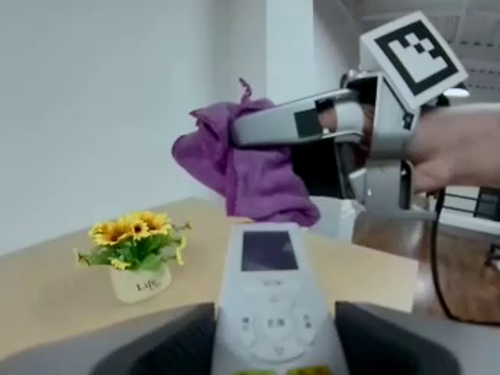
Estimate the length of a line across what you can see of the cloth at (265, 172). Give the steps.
Actual size: about 13.5 cm
Edges: (203, 109), (314, 223)
Size in pixels = sqrt((314 - 203)^2 + (223 - 109)^2) = 159 px
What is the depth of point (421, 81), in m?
0.11
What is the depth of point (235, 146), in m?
0.17
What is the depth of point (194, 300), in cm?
38.1
